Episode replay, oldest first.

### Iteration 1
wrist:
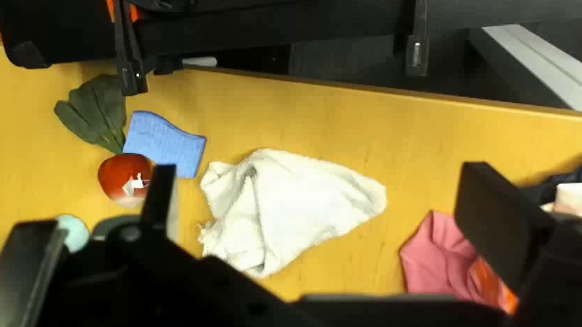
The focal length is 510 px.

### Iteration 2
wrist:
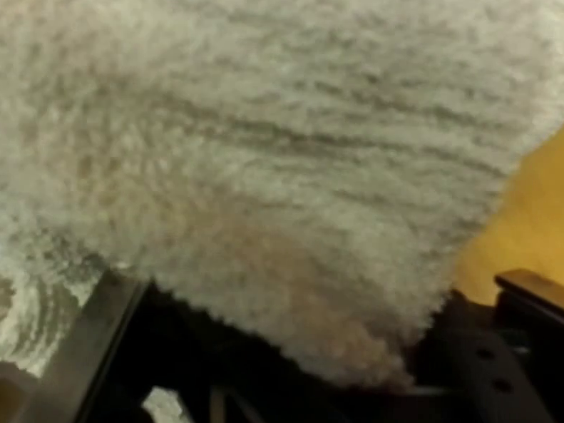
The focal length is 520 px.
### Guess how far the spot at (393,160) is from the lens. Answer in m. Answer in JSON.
{"answer_m": 0.101}

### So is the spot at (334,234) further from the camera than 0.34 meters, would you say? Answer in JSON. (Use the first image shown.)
{"answer": true}

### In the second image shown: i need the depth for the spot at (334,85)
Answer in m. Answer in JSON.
{"answer_m": 0.096}

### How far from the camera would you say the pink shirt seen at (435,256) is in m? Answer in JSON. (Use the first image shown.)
{"answer_m": 0.729}

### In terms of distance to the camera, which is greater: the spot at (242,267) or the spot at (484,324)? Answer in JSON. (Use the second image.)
{"answer": "spot at (484,324)"}

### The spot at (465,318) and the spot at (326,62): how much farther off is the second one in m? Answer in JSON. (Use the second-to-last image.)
{"answer_m": 1.320}

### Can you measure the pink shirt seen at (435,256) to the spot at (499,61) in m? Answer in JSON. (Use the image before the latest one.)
{"answer_m": 0.463}

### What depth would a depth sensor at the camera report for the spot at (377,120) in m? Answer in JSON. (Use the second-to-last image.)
{"answer_m": 0.676}

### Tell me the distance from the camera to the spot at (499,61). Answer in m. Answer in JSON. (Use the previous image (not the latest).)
{"answer_m": 1.006}

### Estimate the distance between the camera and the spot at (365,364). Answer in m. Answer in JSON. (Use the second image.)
{"answer_m": 0.100}

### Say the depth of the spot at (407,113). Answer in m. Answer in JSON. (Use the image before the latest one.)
{"answer_m": 0.667}

